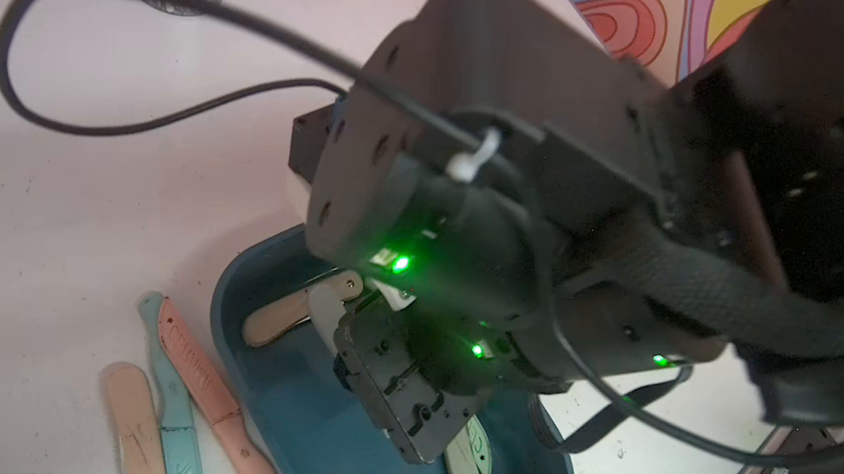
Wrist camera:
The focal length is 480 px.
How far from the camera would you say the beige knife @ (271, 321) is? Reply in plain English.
Looks like 33.5 centimeters.
